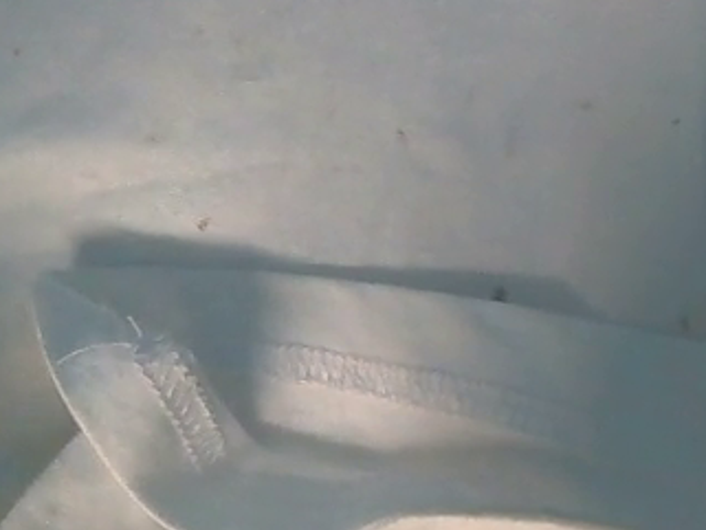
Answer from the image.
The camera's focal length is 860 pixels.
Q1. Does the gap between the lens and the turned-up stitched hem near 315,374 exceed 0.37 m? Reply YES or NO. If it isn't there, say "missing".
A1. NO

